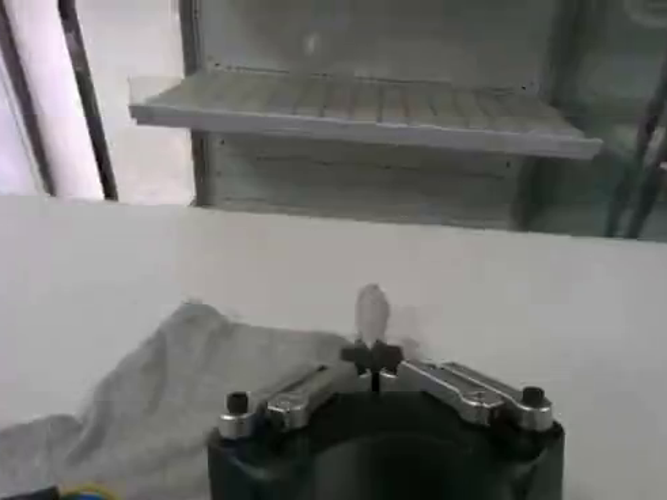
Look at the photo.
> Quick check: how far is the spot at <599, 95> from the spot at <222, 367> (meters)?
0.968
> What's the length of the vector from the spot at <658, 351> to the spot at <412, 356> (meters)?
0.143
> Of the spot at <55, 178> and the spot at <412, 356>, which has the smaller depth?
spot at <412, 356>
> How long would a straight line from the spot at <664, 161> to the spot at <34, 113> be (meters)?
1.834
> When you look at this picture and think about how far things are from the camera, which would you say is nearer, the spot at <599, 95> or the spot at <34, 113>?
spot at <599, 95>
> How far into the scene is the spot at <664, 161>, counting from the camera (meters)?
0.723
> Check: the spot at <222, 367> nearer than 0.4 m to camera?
Yep
